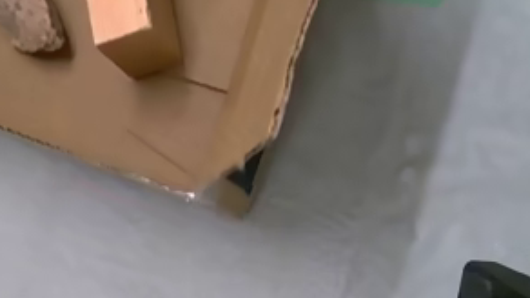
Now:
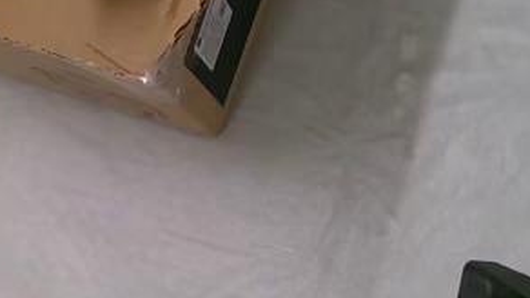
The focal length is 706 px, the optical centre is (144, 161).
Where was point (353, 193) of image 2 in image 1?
[362, 271]
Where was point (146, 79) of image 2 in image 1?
[192, 194]
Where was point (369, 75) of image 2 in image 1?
[376, 167]
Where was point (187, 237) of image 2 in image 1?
out of view
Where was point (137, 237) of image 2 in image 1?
out of view
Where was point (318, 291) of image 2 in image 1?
out of view
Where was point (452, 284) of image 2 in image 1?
out of view
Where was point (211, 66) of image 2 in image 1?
[242, 168]
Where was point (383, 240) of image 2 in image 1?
out of view
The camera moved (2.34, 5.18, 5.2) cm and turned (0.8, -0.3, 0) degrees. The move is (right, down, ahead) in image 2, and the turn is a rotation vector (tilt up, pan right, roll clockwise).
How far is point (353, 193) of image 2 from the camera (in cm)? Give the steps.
Same point in image 1: (362, 271)
Lens distortion: small
With the camera's turn undone = (362, 271) rotated by (-0.8, 0.3, 0) degrees = (367, 281)
Parallax in y = 281 - 193 = 88 px
Pixels from centre = 281 - 161 = 120 px
Depth = (focal length × move down - pixels from centre × move ahead) / parallax = (706 × 5.18 - 120 × 5.2) / 88 = (3657.08 - 624) / 88 = 3033.08 / 88 = 34.5 cm
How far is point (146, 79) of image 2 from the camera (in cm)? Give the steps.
Same point in image 1: (192, 194)
Lens distortion: small
With the camera's turn undone = (192, 194) rotated by (-0.8, 0.3, 0) degrees = (196, 204)
Parallax in y = 204 - 79 = 125 px
Pixels from centre = 204 - 161 = 43 px
Depth = (focal length × move down - pixels from centre × move ahead) / parallax = (706 × 5.18 - 43 × 5.2) / 125 = (3657.08 - 223.6) / 125 = 3433.48 / 125 = 27.5 cm
